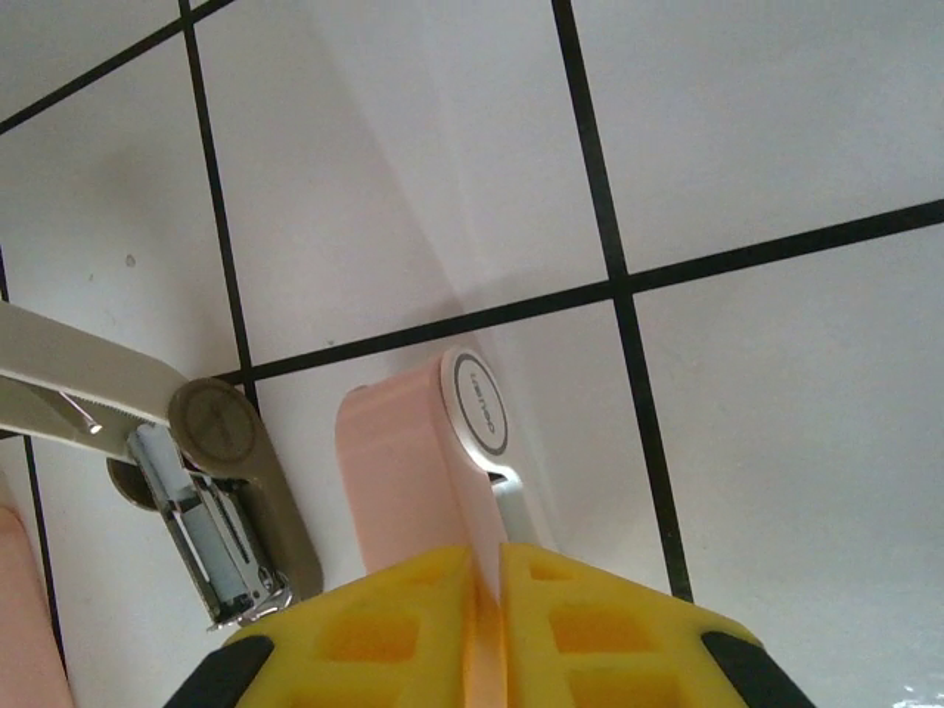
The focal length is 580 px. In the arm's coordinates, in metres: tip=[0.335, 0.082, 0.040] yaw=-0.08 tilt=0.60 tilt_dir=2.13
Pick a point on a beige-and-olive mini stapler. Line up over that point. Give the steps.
Beige-and-olive mini stapler: pixel (185, 443)
Spot straight below the gripper: (543, 521)
Gap right in the image: about -0.077 m
Gap up in the image: about 0.018 m
Image right, in the arm's axes = (cos(yaw), sin(yaw)) = (cos(-0.08), sin(-0.08)) = (0.997, -0.080)
Image up, in the arm's axes = (-sin(yaw), cos(yaw)) = (0.080, 0.997)
Move = gap right * image right + gap up * image up = -0.077 * (0.997, -0.080) + 0.018 * (0.080, 0.997) = (-0.075, 0.024) m
Goal = tip + move = (0.335, 0.082) + (-0.075, 0.024) = (0.260, 0.106) m
Distance to move = sqrt((-0.075)^2 + 0.024^2) = 0.079 m
Already lined up (within 0.02 m)? 0.079 >= 0.02, so no
